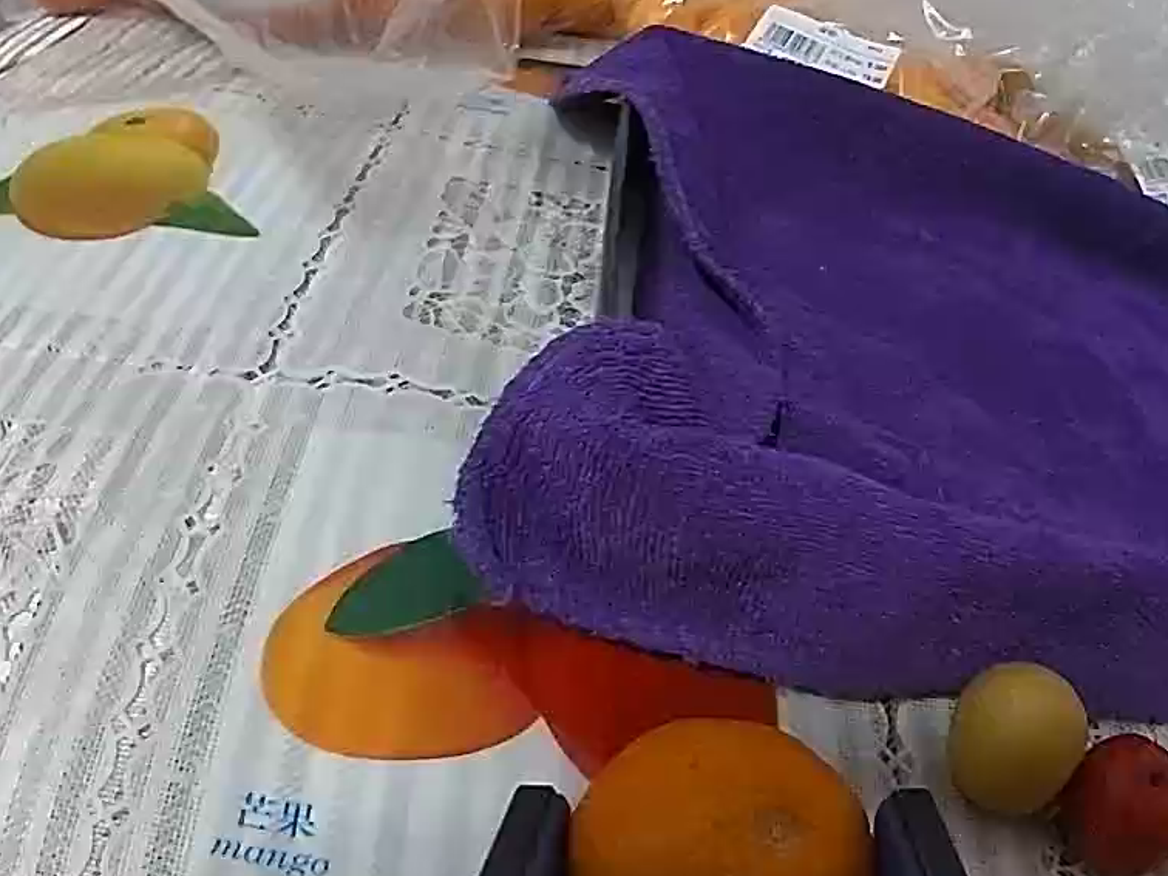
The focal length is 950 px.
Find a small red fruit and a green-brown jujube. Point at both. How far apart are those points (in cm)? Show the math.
Small red fruit: pixel (1123, 804), depth ≈ 14.4 cm
Green-brown jujube: pixel (1015, 740), depth ≈ 14.5 cm
Gap across the image ≈ 2.3 cm
Depth gap = 14.5 - 14.4 = 0.1 cm
Distance = √(gap across the image² + depth gap²) = √(2.3² + 0.1²) = 2.3 cm
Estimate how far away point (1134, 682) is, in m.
0.164
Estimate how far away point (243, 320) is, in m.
0.176
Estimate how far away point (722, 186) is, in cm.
25.6
